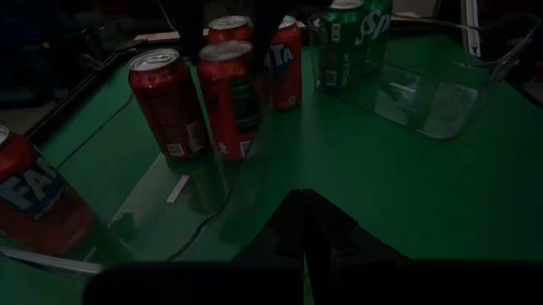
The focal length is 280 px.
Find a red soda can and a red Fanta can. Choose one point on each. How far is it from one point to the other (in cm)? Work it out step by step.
Red soda can: pixel (226, 81), depth ≈ 25.8 cm
Red Fanta can: pixel (283, 58), depth ≈ 36.7 cm
Difference across the image ≈ 8.4 cm
Depth difference = 36.7 − 25.8 = 10.9 cm
Straight-line distance = √(difference across the image² + depth difference²) = √(8.4² + 10.9²) = 13.8 cm
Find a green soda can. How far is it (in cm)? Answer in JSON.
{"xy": [340, 21], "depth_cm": 37.4}
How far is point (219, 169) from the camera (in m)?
0.342
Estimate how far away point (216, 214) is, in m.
0.293
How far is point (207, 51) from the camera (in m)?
0.271
